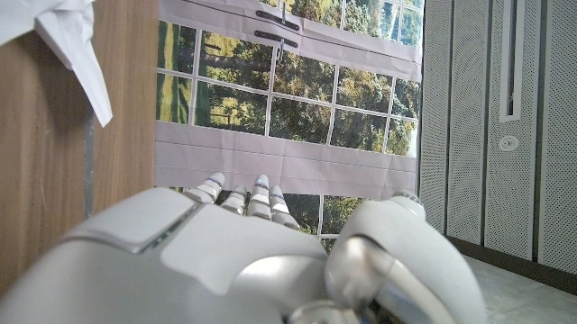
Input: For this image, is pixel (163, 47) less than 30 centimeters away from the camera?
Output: No
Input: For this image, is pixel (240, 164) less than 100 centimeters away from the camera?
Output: Yes
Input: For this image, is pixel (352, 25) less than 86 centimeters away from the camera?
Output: Yes
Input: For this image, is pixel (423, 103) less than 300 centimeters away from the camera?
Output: Yes
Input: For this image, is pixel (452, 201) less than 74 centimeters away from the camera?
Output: No
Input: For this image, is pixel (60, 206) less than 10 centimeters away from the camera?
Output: No
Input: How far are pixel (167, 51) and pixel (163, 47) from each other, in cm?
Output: 1.2 centimeters
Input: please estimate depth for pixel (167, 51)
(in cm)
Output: 50.2 centimeters
